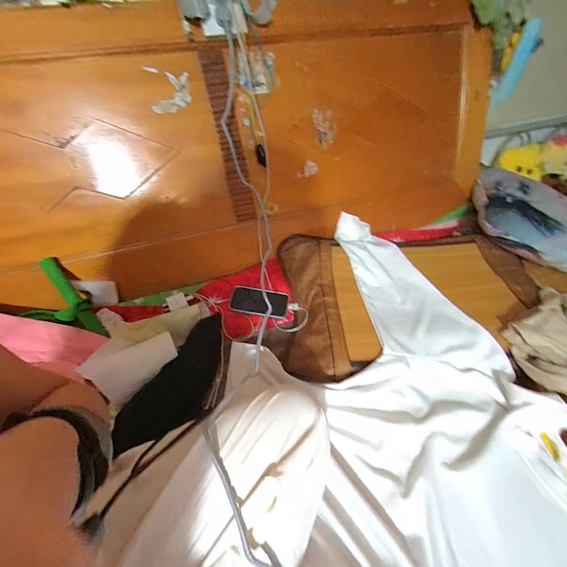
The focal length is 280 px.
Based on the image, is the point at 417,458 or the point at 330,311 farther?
the point at 330,311

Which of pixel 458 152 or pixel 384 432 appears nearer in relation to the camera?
pixel 384 432

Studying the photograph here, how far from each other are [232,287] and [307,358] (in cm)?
27.8

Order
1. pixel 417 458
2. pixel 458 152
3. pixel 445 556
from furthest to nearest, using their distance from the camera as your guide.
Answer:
pixel 458 152 → pixel 417 458 → pixel 445 556

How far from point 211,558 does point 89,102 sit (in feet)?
2.613

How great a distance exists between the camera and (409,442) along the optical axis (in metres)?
0.475

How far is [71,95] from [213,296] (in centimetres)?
51.2

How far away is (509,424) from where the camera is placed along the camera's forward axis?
481mm

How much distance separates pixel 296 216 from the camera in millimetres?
765

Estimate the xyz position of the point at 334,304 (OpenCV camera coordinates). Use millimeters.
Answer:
(121, 49, 657)

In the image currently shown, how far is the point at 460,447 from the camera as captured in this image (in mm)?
471

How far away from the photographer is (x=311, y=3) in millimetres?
568

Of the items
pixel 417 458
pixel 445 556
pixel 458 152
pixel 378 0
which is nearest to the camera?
pixel 445 556

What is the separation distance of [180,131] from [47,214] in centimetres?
34.3

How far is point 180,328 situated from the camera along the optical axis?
2.073 ft

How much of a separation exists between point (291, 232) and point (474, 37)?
0.652 metres

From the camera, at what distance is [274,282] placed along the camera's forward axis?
2.506 feet

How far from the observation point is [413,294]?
26.34 inches

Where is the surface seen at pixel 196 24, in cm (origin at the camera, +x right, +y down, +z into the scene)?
(-16.7, -49.6, 53.5)

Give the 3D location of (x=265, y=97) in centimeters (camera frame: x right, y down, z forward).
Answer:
(-4.0, -41.2, 61.9)

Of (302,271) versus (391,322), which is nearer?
(391,322)

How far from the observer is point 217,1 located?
526 millimetres

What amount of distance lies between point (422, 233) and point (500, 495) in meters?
0.645
